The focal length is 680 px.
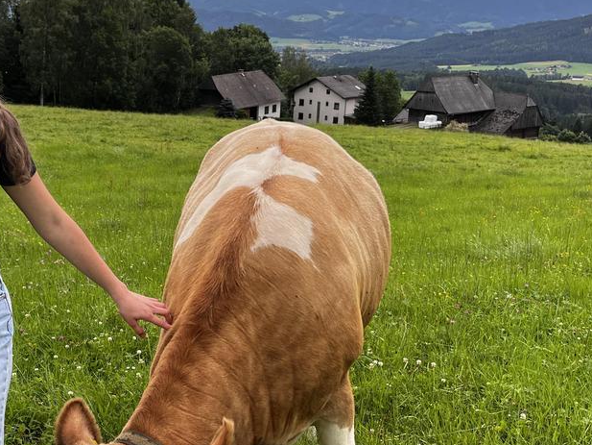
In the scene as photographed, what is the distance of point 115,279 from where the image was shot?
136 inches

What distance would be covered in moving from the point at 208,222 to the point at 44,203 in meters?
1.09

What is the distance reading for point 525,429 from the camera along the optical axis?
5.04 m

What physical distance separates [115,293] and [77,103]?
68226 millimetres

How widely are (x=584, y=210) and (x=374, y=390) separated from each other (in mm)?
10314

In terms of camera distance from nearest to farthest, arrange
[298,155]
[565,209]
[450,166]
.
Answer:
1. [298,155]
2. [565,209]
3. [450,166]

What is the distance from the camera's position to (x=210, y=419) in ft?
9.48

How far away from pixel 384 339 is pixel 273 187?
271cm

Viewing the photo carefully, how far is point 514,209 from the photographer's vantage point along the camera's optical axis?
608 inches

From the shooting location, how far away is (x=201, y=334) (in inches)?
123

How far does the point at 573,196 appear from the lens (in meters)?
17.2

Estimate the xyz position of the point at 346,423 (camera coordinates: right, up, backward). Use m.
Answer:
(0.28, -1.14, -3.90)

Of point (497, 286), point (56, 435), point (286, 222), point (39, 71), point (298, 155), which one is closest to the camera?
point (56, 435)

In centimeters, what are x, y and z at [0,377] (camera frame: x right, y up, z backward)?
(-135, -71, -294)

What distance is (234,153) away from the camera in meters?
5.40

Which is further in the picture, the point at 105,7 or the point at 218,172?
the point at 105,7

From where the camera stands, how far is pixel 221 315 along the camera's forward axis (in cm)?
322

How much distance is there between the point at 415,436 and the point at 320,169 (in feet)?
6.62

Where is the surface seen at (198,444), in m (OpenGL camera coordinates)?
(-0.41, -0.93, -2.80)

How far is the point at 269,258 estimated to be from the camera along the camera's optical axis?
142 inches

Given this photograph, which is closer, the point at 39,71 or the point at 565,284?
the point at 565,284

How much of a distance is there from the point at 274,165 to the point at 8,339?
2.23m

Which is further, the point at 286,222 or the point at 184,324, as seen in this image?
the point at 286,222
